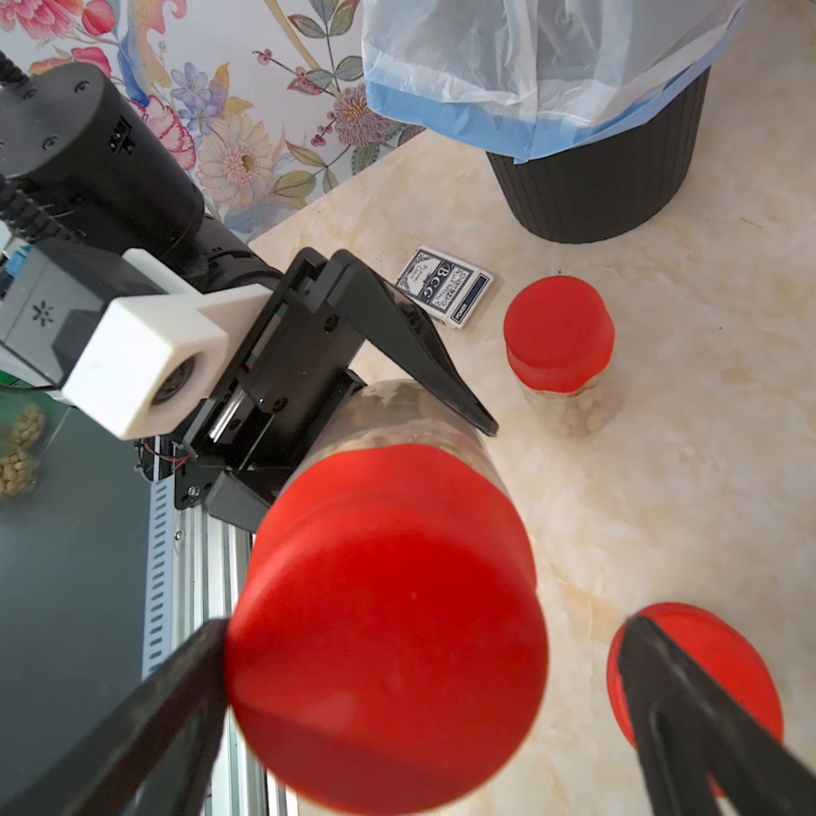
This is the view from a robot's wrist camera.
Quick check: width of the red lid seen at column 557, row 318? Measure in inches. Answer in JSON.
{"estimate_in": 2.6}
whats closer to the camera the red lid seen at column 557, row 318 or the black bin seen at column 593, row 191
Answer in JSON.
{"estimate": "red lid"}
